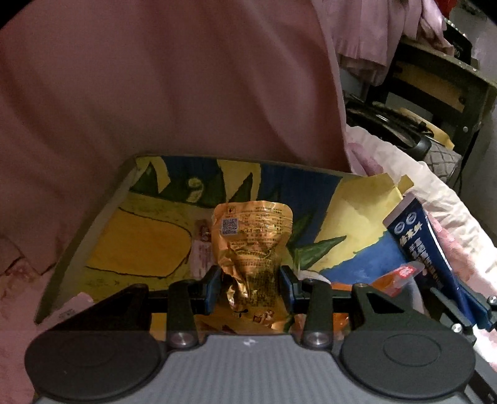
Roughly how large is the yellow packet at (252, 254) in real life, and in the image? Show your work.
Physical size ≈ 7.1 cm
Opposite edges: (252, 201), (252, 306)
Size in the image = 306 − 201 = 105 px
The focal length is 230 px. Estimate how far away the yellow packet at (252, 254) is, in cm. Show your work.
Depth = focal length × physical size ÷ size in the image = 230 × 7.1 ÷ 105 = 15.6 cm
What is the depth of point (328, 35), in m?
0.159
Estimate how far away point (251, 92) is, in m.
0.225
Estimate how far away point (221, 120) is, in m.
0.263
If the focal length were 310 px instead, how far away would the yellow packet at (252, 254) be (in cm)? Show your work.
Depth = focal length × physical size ÷ size in the image = 310 × 7.1 ÷ 105 = 21.0 cm
